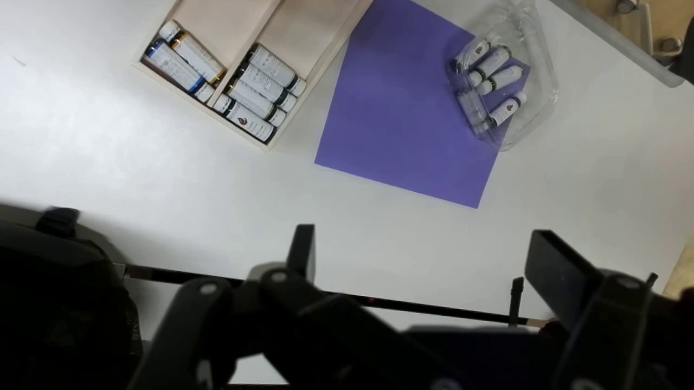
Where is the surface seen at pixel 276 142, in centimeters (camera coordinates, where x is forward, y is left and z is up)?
(53.6, 9.7, 7.4)

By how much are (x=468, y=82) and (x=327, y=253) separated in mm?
330

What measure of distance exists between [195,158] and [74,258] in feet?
0.554

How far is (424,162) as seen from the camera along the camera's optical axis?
64.2cm

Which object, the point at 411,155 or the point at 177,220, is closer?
the point at 177,220

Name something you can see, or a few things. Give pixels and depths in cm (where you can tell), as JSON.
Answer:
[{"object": "clear plastic container", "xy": [540, 92]}, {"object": "tan wooden box", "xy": [309, 33], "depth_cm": 51.5}, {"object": "purple mat", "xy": [402, 118], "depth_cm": 60.4}]

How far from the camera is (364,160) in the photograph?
59.7cm

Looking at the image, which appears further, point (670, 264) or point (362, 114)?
point (670, 264)

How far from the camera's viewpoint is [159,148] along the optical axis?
480 mm

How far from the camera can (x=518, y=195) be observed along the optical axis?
29.46 inches

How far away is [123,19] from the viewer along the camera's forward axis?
1.419ft

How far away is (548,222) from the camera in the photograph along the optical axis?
805mm

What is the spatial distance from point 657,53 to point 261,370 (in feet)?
6.968

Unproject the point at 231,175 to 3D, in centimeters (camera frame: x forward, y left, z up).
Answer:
(52.3, 15.5, 2.8)

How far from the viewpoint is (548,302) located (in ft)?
0.477

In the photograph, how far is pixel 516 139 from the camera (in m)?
0.705

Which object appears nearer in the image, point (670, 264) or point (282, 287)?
point (282, 287)

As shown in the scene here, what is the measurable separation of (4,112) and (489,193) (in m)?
0.688
